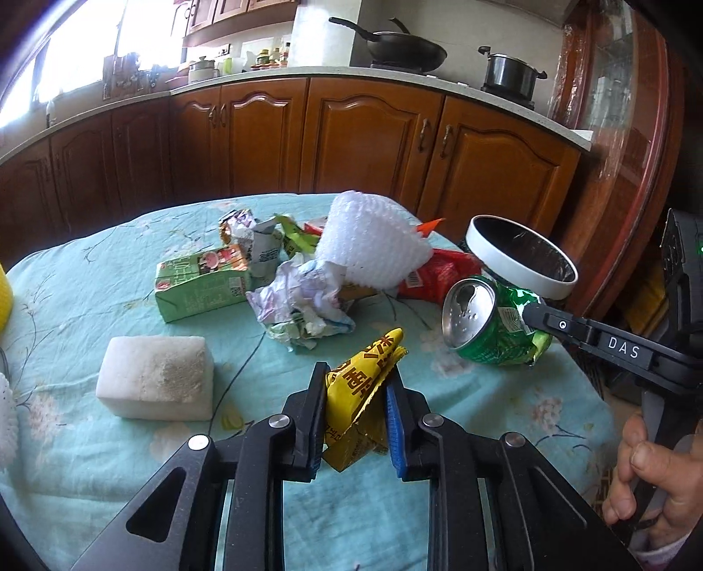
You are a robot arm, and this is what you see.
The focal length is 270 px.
(1) Say the depth of the spot at [158, 200]. Measure in inches.
Solution: 45.1
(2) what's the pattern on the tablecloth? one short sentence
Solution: It has pale flowers on thin dark branches.
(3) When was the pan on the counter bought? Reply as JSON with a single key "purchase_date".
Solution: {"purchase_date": "can't tell from the photo"}
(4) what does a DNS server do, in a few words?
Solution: Translates domain names into IP addresses
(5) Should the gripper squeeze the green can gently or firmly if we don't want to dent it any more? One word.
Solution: Gently
(6) If you measured from the camera, would the spot at [536, 164] or the spot at [338, 104] be closer?
Solution: spot at [536, 164]
